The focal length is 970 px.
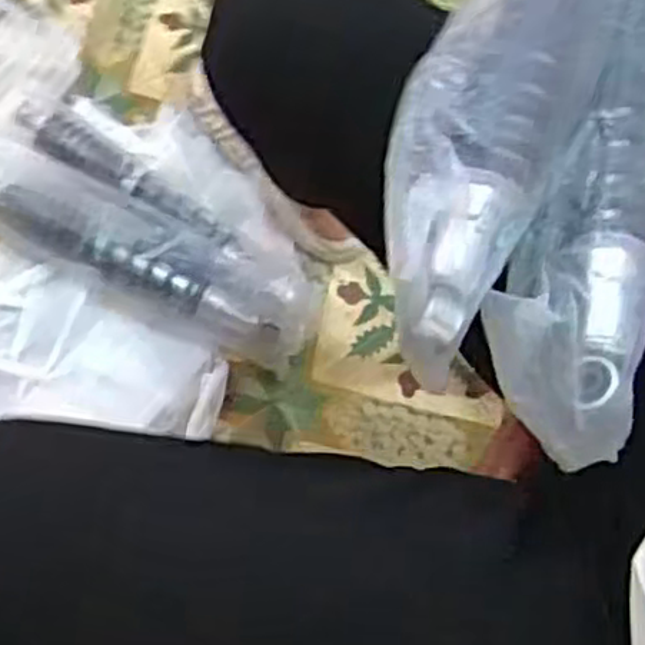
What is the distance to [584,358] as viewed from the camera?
471 mm

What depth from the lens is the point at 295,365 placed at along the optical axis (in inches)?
39.50

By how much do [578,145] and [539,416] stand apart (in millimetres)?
147

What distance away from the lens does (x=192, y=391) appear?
993mm

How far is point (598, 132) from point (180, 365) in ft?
1.91

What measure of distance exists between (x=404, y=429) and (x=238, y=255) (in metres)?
0.25

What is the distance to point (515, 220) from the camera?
18.89 inches

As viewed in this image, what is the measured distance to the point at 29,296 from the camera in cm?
98.2

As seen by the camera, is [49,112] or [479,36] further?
[49,112]

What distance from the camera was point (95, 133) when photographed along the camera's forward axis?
102.9cm

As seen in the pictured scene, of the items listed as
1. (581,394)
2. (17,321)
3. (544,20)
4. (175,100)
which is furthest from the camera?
(175,100)

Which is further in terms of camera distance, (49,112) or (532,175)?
(49,112)

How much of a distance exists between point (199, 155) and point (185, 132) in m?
0.03

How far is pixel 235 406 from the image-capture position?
3.274 ft

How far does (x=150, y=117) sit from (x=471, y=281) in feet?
2.27

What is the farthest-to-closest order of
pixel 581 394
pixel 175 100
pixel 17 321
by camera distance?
pixel 175 100
pixel 17 321
pixel 581 394

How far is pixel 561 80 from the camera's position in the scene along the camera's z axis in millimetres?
513

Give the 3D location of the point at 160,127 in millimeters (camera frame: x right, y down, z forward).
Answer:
(-179, -215, 1062)

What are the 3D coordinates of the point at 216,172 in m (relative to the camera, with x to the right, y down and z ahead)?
(-0.117, -0.166, 1.062)

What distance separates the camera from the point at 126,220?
970mm

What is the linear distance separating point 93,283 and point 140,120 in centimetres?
20.8

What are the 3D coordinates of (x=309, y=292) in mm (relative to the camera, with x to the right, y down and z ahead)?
(-14, -32, 1008)

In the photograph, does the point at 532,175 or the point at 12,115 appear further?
the point at 12,115
